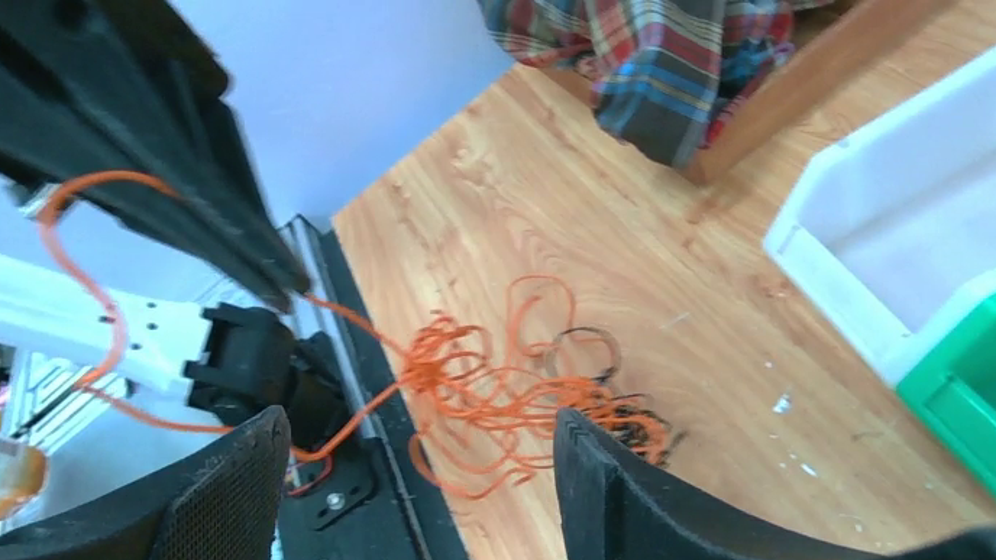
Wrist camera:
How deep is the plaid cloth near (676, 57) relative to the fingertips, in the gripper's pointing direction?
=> 32.1 centimetres
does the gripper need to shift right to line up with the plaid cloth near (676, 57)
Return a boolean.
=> True
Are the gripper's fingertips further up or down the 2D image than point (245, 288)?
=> Down
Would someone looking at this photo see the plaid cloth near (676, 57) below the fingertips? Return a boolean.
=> False
